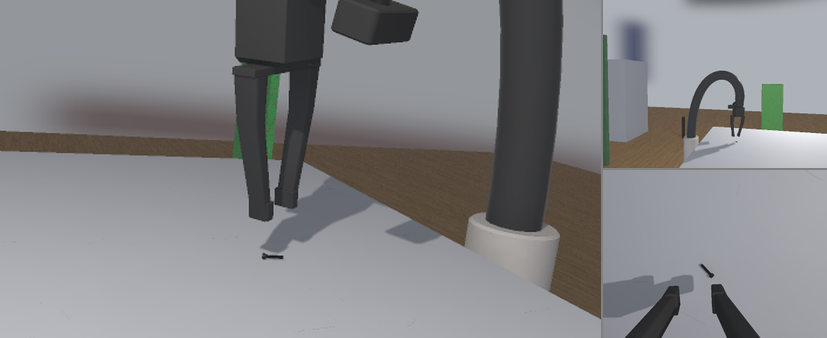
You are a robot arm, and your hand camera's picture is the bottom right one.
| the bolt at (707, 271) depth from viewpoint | 19.4 cm |
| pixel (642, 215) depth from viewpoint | 18.4 cm |
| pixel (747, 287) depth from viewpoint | 20.0 cm |
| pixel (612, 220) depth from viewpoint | 18.7 cm |
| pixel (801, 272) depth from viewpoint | 19.2 cm |
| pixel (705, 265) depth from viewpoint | 19.6 cm |
